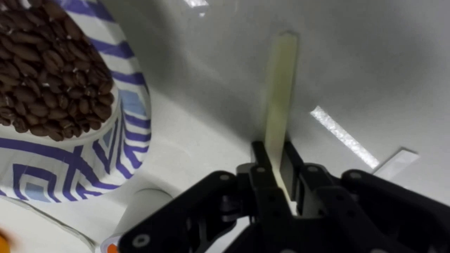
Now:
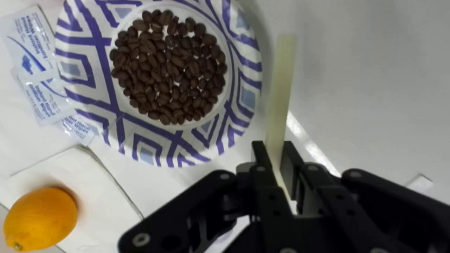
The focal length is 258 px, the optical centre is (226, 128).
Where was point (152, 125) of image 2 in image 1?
[40, 146]
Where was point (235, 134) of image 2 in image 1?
[134, 152]
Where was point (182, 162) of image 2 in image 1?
[85, 194]
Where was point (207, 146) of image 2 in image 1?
[108, 170]
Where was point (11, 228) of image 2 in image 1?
out of view
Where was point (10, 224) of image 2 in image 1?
out of view
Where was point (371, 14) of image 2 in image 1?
out of view
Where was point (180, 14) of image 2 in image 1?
out of view
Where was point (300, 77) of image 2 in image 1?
[218, 43]
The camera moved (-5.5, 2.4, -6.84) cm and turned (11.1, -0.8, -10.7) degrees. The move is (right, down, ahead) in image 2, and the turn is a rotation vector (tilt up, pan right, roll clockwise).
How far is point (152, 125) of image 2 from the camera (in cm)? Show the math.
Match in image 1: (40, 146)
Lens distortion: small
With the camera's turn undone = (40, 146) rotated by (-11.1, 0.8, 10.7) degrees = (37, 161)
Shift in x = 37 - 152 = -115 px
Pixels from centre = 37 - 226 = -189 px
Depth = (focal length * move right - pixels from centre * move ahead) / shift = (258 * (-5.5) - (-189) * (-6.84)) / (-115) = (-1419 - 1292.76) / (-115) = -2711.76 / (-115) = 23.6 cm
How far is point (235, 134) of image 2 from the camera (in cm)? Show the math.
Match in image 1: (134, 152)
Lens distortion: small
With the camera's turn undone = (134, 152) rotated by (-11.1, 0.8, 10.7) degrees = (128, 185)
Shift in x = 128 - 235 = -107 px
Pixels from centre = 128 - 226 = -98 px
Depth = (focal length * move right - pixels from centre * move ahead) / shift = (258 * (-5.5) - (-98) * (-6.84)) / (-107) = (-1419 - 670.32) / (-107) = -2089.32 / (-107) = 19.5 cm
